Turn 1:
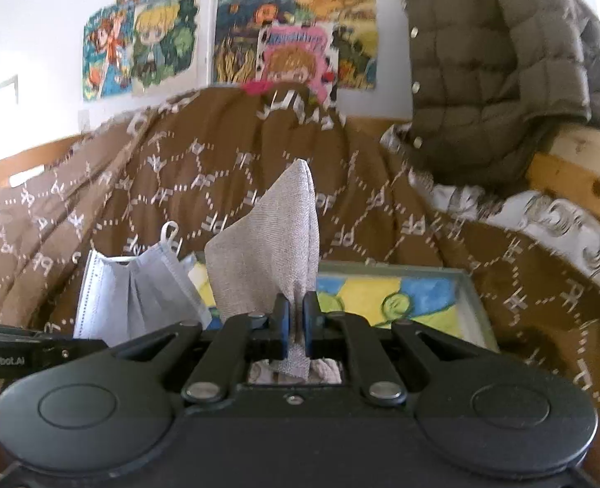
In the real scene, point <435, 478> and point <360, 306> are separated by twenty-eight centimetres, point to point.
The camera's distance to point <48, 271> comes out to twenty-nine centimetres.
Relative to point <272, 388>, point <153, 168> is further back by thirty-five centimetres.
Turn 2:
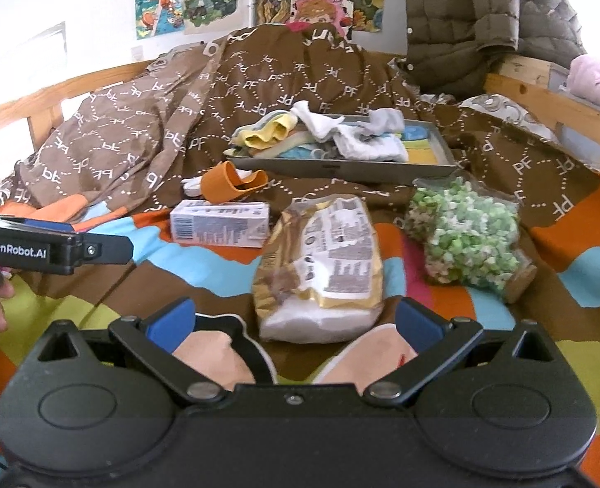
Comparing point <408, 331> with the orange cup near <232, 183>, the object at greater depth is the orange cup near <232, 183>.
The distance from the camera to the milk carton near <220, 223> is forty centimetres.
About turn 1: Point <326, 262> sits thirty-four centimetres from the camera.
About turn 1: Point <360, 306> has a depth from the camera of thirty-one centimetres.
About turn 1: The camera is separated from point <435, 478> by four centimetres.
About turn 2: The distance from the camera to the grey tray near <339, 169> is fifty-one centimetres.
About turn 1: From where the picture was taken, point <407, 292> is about thirty-one centimetres away.
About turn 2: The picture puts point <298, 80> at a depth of seventy-nine centimetres.
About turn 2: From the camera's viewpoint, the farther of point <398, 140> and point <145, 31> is point <145, 31>.
